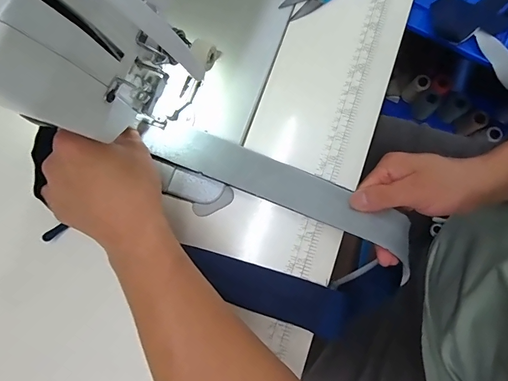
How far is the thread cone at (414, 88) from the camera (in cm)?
104.2
